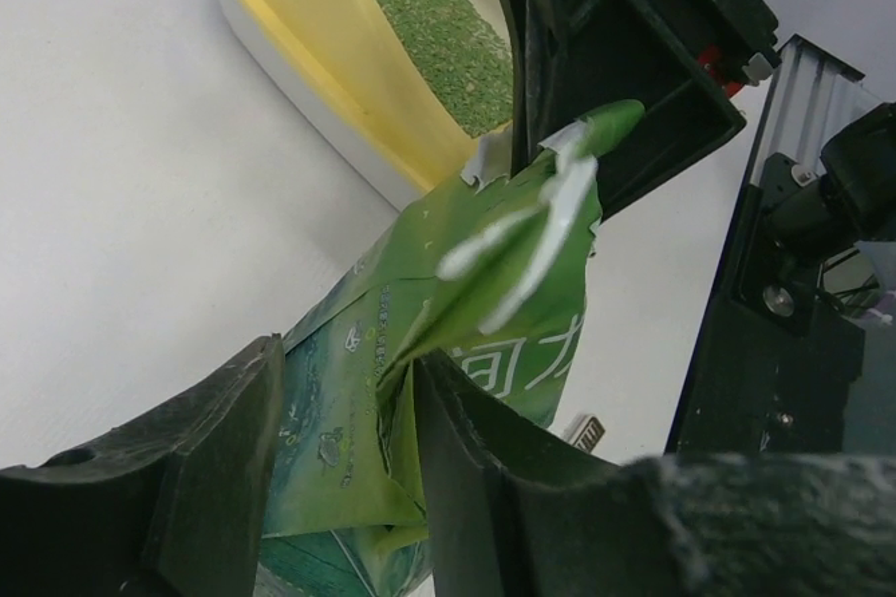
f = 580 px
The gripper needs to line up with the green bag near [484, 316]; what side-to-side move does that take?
Right by 33 millimeters.
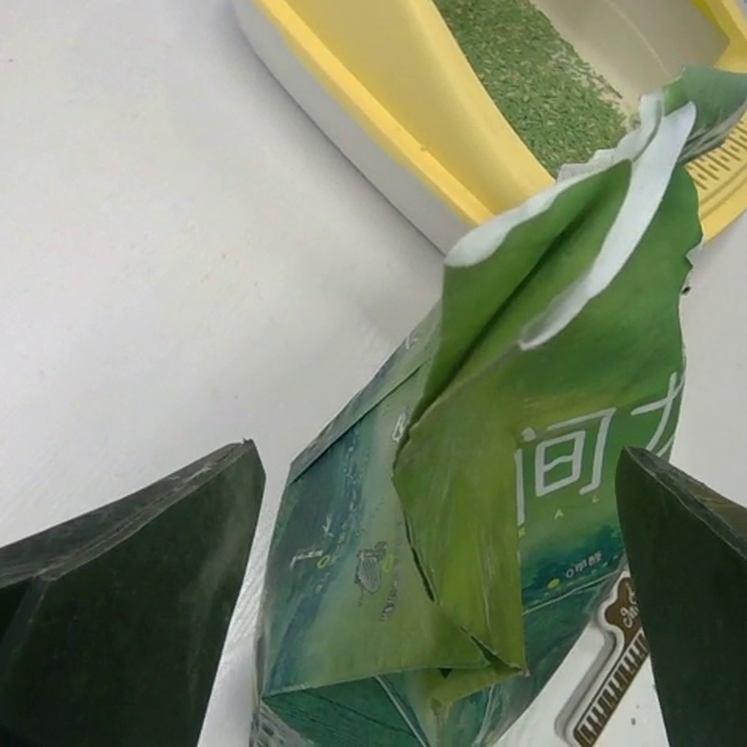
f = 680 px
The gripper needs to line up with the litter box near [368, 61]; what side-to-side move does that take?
Left by 47 millimeters.
